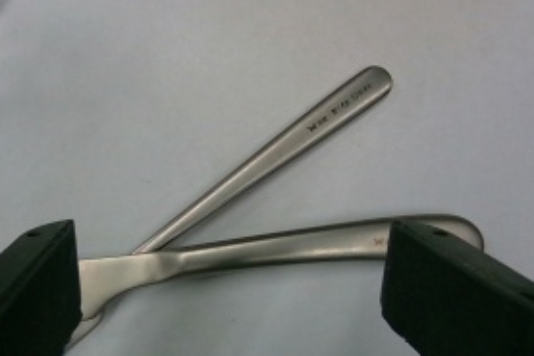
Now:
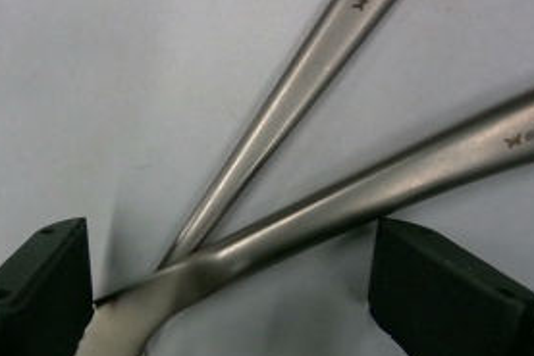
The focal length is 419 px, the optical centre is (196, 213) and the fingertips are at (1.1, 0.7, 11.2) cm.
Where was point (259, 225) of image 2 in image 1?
[213, 244]
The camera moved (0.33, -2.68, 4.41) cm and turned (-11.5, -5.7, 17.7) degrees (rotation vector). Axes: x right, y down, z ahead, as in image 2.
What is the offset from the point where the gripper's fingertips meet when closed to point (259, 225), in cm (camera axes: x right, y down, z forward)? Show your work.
Same point in image 1: (213, 244)
Lens distortion: small
Without the rotation = (213, 244) rotated by (11.5, 5.7, -17.7) degrees = (251, 147)
Parallax in y = 147 - 225 = -78 px
Pixels from centre = 147 - 213 = -66 px
Depth = (focal length * move down - pixels from centre * move ahead) / parallax = (419 * (-2.68) - (-66) * 4.41) / (-78) = (-1122.92 - (-291.06)) / (-78) = -831.86 / (-78) = 10.7 cm
Right of the camera = (x - centre x) * depth / focal length = (259 - 196) * 10.7 / 419 = 1.6 cm
Down from the camera = (y - centre y) * depth / focal length = (225 - 213) * 10.7 / 419 = 0.3 cm
Offset = (right, down, depth) - fingertips = (1.6, 0.3, 10.7) - (1.1, 0.7, 11.2) = (0.5, -0.4, -0.5) cm
Between the fingers? yes
